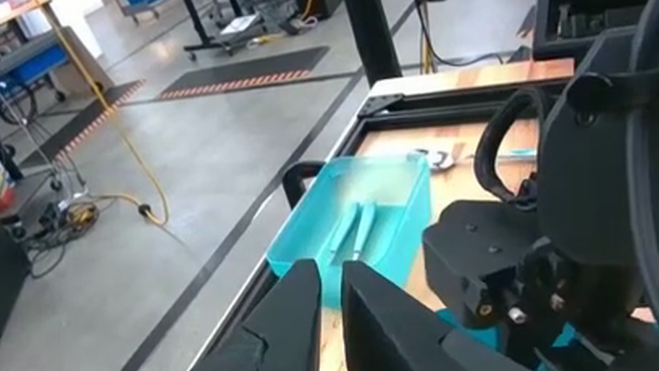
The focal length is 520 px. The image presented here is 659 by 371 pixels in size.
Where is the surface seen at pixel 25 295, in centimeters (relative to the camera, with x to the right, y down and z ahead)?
(-143.6, 52.2, 233.3)

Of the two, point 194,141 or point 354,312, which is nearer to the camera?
point 354,312

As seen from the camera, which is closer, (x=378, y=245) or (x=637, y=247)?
(x=637, y=247)

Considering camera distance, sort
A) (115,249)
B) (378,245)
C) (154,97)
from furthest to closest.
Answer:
(154,97), (115,249), (378,245)

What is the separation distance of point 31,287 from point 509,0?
3.233 meters

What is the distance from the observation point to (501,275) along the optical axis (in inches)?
9.11

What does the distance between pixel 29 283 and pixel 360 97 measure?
1992 millimetres

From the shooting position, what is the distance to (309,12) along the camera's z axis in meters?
4.468

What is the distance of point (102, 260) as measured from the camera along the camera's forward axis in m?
2.389

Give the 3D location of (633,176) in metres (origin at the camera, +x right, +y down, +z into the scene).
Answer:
(0.091, -0.003, 0.166)

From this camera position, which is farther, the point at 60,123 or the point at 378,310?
the point at 60,123

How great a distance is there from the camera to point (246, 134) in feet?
10.077

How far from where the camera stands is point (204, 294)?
195.8 cm

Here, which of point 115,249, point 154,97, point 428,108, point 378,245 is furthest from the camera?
point 154,97

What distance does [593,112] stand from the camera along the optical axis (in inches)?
6.78

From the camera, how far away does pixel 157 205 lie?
2673 millimetres

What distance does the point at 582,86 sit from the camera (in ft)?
0.562

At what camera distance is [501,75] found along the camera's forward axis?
2.651 feet

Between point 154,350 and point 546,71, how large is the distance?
1556 millimetres

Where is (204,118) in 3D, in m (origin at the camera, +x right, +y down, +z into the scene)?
(-0.854, -0.454, 3.499)

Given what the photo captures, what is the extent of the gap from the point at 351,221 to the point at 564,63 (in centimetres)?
40.2

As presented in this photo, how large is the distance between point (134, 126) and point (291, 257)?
3.544m

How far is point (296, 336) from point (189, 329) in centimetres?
187.7
